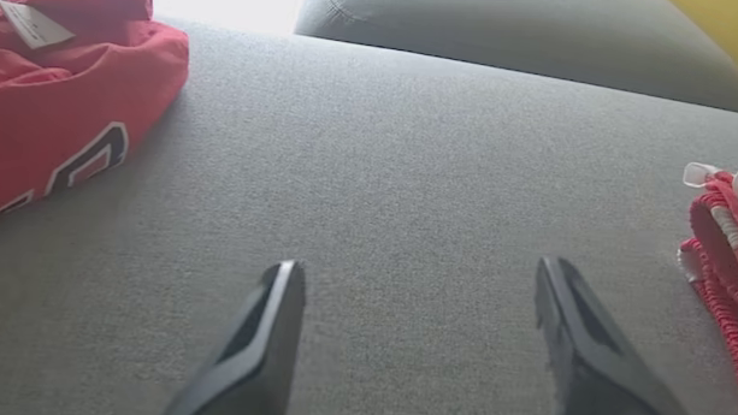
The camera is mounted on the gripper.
Query: Distance of point (x=720, y=81) from the lens? (Unit: inches) Roughly is fine.
Result: 26
Query: If I'm looking through this camera, how far away is point (x=527, y=5)? (Unit: inches) Roughly is fine.
Result: 26
Query: In this image, is point (x=297, y=227) over 22 in away from the camera? (Y/N)
Result: N.
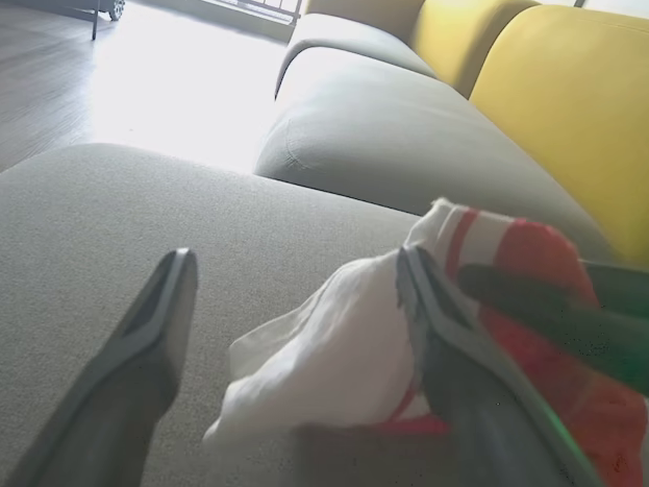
Query: Distance of point (x=554, y=58) from the lens? (Unit: inches) Roughly is fine.
Result: 45
Query: If I'm looking through this camera, how far away is the garment @ (x=346, y=354)? (Unit: inches) Roughly is fine.
Result: 7
Query: In this image, is point (x=74, y=199) over 7 in away from the camera? (Y/N)
Result: Y.
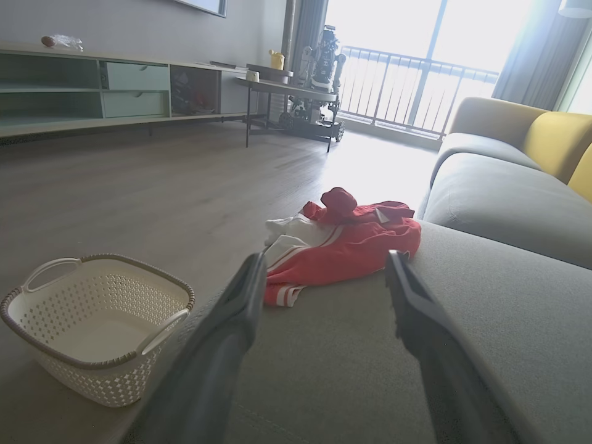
Query: Distance of point (x=217, y=270) from the lens? (Unit: inches) Roughly is fine.
Result: 38
Query: If I'm looking through this camera, how far away is point (x=497, y=95)? (Unit: inches) Roughly is fine.
Result: 105
Query: In this image, is point (x=150, y=297) over 10 in away from the camera? (Y/N)
Result: Y.
